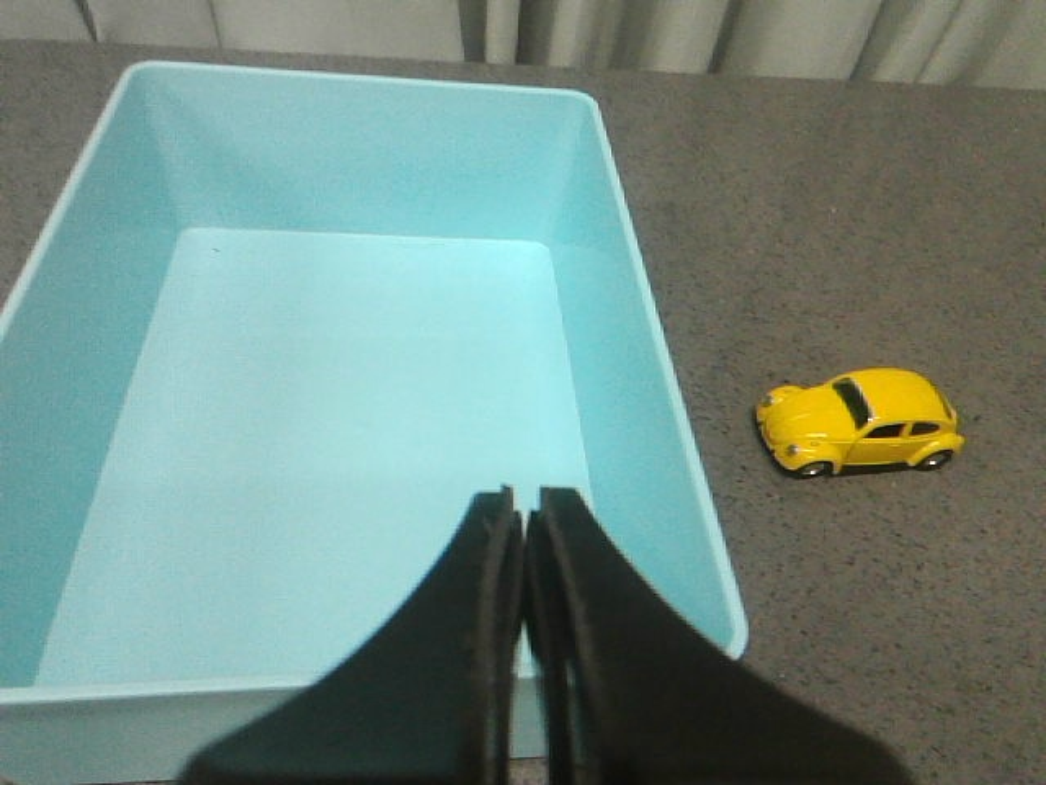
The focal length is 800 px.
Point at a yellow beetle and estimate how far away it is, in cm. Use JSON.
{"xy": [873, 416], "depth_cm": 38.4}
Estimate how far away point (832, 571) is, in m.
0.366
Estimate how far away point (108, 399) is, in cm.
35.6
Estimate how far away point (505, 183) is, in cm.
46.0
